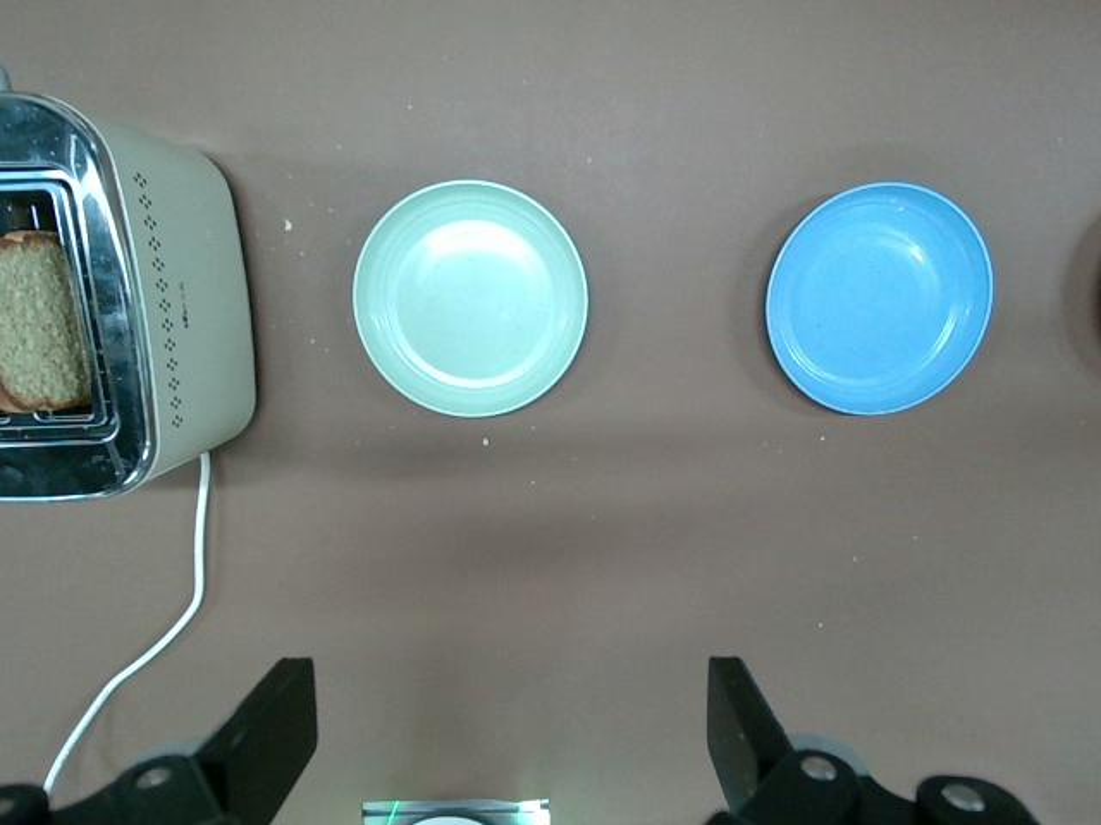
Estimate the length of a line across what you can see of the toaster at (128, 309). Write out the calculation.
Physical size ≈ 23.7 cm
Edge pixels: (128, 128), (128, 490)
Size in the image = 490 - 128 = 362 px
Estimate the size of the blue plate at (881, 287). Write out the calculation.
Physical size ≈ 19.5 cm
Edge pixels: (795, 383), (964, 214)
Size in the image = √((964 - 795)² + (383 - 214)²) = 239 px
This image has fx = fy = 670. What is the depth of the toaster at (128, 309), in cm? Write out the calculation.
Depth = focal length × physical size / size in the image = 670 × 23.7 / 362 = 43.9 cm
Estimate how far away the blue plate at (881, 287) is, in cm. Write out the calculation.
Depth = focal length × physical size / size in the image = 670 × 19.5 / 239 = 54.7 cm
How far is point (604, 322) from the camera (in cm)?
59.2
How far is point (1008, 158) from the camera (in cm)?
56.7
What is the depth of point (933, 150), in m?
0.564
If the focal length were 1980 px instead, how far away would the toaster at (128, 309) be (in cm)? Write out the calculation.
Depth = focal length × physical size / size in the image = 1980 × 23.7 / 362 = 129.6 cm
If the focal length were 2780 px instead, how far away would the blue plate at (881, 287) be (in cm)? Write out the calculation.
Depth = focal length × physical size / size in the image = 2780 × 19.5 / 239 = 226.8 cm
